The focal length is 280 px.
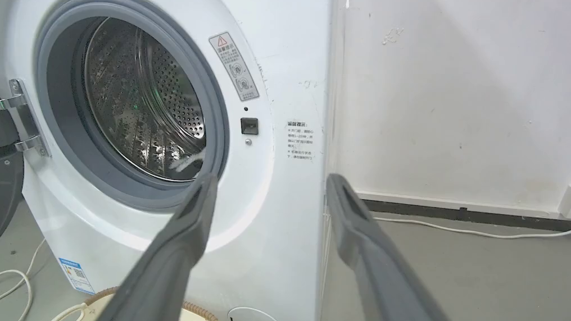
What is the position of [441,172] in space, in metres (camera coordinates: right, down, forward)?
(0.449, 0.034, 0.834)

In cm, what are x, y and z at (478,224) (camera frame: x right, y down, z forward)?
(57.8, 19.3, 85.2)

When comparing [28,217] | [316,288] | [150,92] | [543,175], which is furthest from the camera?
[28,217]

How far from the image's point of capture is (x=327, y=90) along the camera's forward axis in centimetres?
32.0

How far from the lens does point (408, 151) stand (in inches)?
32.87

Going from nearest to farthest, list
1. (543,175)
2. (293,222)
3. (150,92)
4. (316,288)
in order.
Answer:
(293,222) → (316,288) → (150,92) → (543,175)

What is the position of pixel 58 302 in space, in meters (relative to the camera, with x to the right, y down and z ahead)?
(-0.599, 0.372, 0.654)

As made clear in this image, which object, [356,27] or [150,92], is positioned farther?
[356,27]

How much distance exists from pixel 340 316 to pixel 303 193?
1.381 feet

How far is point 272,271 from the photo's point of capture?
0.444 meters

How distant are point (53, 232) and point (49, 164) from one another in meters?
0.172

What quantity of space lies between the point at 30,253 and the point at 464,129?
1356 millimetres

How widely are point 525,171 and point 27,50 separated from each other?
1.137m

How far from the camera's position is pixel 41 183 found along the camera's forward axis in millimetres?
513

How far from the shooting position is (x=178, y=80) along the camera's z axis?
46.7 centimetres

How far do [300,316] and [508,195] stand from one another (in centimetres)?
71.6

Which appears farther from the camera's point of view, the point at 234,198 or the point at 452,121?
the point at 452,121

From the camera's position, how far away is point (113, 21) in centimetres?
42.2

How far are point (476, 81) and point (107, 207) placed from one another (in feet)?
2.918

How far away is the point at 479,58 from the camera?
0.712 meters

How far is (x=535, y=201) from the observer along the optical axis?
0.808 m

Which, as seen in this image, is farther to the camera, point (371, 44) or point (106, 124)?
point (371, 44)

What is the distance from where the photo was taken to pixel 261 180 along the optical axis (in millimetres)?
399
